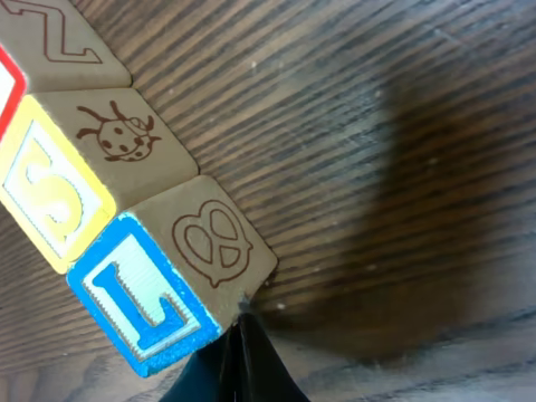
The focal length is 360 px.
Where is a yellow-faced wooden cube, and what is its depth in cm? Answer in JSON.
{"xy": [92, 155], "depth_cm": 7.1}
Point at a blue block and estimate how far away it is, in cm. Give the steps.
Position in the image: (136, 295)
Edges: (95, 242), (183, 356)
Span in the image = √((183 - 95)² + (356 - 242)²) = 144 px
True span ≈ 2.9 cm
Depth = focal length · true span / span in the image = 360 · 2.9 / 144 = 7.2 cm
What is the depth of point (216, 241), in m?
0.080
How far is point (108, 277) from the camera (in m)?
0.075
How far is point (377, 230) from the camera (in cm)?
7.9
